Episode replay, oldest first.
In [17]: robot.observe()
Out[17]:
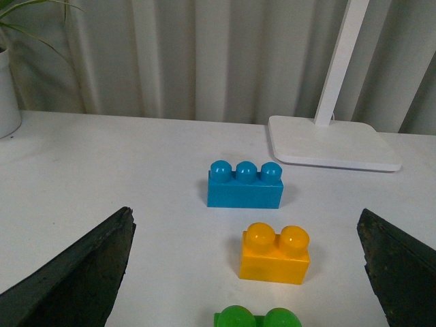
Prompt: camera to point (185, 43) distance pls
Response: Roughly 57.5 cm from the viewpoint.

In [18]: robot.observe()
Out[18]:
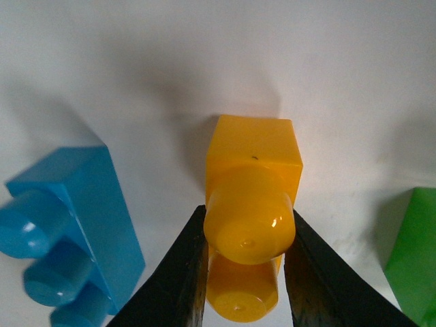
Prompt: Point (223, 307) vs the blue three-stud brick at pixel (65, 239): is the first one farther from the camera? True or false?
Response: False.

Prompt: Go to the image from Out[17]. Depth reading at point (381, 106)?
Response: Its depth is about 60.1 cm.

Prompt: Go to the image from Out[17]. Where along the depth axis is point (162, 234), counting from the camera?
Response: About 31.8 cm.

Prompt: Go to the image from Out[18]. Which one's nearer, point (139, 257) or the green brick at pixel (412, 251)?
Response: The green brick at pixel (412, 251), it seems.

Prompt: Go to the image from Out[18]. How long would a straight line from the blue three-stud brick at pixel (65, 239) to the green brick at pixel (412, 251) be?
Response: approx 16.4 cm

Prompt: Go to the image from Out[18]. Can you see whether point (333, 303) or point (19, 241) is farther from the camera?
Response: It's point (19, 241).

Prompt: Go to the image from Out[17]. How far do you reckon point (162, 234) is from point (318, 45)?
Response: Looks like 48.6 cm.

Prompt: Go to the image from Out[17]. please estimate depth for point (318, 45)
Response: 55.4 cm from the camera.

